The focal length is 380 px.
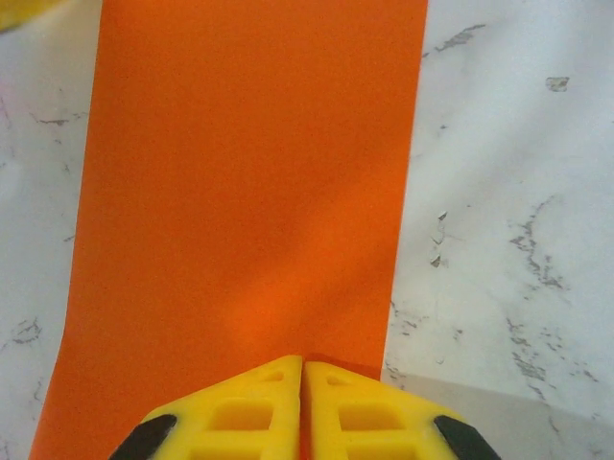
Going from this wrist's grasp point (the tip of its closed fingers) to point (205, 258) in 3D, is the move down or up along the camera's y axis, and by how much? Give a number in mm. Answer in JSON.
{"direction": "up", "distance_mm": 29}

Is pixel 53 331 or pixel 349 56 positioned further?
pixel 53 331

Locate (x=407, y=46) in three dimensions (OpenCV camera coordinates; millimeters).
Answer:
(23, -44, 87)

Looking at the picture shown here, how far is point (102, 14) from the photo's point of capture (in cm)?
11.6

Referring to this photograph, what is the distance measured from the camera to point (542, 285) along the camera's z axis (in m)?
0.078

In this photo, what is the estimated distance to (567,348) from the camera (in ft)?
0.250

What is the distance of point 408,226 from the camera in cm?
8.7

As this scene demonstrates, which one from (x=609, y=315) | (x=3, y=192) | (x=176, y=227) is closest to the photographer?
(x=609, y=315)

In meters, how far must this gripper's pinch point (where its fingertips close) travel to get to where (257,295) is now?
0.024

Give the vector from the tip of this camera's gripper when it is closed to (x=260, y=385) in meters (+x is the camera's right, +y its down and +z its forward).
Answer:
(-0.010, -0.005, -0.018)

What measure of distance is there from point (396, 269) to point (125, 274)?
0.254 feet

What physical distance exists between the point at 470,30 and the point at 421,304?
6.2cm

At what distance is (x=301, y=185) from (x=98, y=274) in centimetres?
6.9

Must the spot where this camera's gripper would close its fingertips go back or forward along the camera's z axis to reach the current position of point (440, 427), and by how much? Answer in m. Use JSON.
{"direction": "back", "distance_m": 0.032}

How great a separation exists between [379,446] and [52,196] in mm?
123

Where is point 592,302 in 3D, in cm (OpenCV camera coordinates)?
(5.7, 1.4, 7.5)

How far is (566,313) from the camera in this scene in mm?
76

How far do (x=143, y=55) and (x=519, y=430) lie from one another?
0.439ft

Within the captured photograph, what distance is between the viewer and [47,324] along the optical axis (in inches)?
4.80

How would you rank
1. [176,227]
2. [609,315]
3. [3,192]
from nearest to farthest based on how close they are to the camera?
[609,315], [176,227], [3,192]

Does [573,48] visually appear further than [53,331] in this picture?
No

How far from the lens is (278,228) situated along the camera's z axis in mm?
95

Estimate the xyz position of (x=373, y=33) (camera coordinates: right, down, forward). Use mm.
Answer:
(16, -48, 90)

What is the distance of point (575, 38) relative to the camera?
77 millimetres

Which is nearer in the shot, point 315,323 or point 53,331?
point 315,323

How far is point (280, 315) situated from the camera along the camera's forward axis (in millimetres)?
94

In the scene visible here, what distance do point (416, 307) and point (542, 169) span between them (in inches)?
1.55
